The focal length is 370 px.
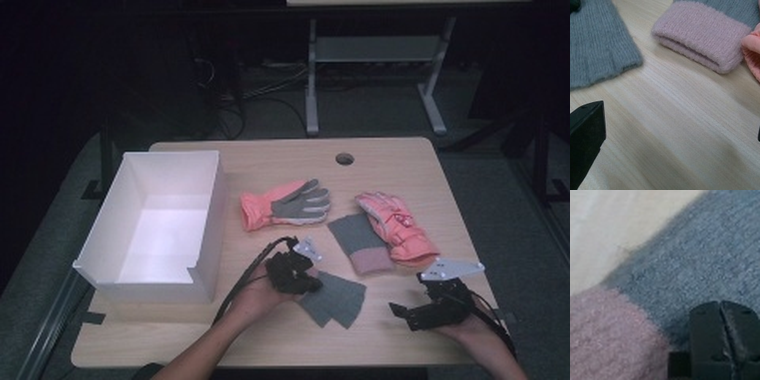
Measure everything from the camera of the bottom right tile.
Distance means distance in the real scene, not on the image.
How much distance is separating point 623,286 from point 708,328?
1.73 inches

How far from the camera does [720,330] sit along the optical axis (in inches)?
3.46

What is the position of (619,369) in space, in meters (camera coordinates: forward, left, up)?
(0.113, 0.014, -0.026)

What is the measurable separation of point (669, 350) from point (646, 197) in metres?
0.058

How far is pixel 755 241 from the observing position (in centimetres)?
13.5

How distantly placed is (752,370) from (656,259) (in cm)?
6.4

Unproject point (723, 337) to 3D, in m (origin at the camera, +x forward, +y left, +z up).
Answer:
(0.085, -0.014, -0.012)

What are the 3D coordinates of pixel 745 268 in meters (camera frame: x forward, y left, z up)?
(0.130, -0.029, 0.006)

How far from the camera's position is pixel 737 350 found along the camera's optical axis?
0.263ft

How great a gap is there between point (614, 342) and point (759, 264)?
58mm

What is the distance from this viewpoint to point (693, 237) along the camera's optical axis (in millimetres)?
133

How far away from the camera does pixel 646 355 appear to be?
11.6 cm

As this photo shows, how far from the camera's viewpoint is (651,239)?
13.1 centimetres

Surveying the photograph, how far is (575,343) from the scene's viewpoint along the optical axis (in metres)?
0.115

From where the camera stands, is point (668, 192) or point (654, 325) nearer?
point (654, 325)

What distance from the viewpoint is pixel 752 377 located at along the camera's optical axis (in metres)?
0.075

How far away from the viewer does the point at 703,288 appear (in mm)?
126

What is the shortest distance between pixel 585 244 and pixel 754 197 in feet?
0.217

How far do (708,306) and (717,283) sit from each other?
0.081 feet
